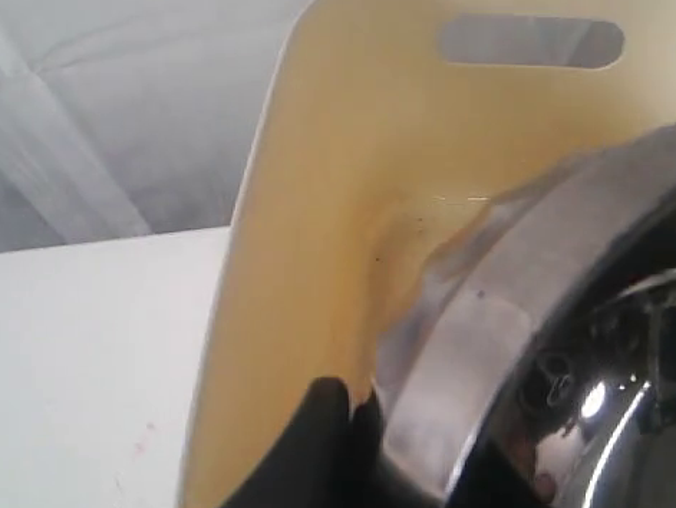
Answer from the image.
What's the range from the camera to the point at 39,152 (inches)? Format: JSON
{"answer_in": 17.0}
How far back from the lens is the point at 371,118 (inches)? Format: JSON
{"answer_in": 12.1}
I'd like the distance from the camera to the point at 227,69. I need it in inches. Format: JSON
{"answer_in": 15.2}
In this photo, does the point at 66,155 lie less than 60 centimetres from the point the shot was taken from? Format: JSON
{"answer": true}
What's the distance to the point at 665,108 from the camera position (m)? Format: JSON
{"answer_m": 0.276}
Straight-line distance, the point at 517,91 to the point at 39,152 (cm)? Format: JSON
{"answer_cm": 28.5}
